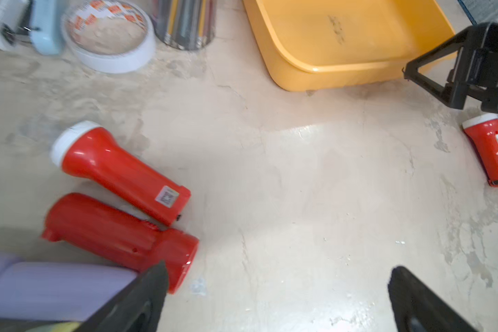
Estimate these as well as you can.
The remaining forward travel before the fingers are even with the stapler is 23.6 centimetres.
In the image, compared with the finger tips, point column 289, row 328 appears lower.
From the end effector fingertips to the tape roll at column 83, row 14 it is 36.0 centimetres.
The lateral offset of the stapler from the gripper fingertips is 27.7 centimetres to the left.
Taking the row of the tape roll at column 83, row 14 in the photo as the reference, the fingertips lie below it.
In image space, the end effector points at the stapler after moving up.
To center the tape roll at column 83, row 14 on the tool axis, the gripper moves 23.8 centimetres to the left and 9.8 centimetres up.
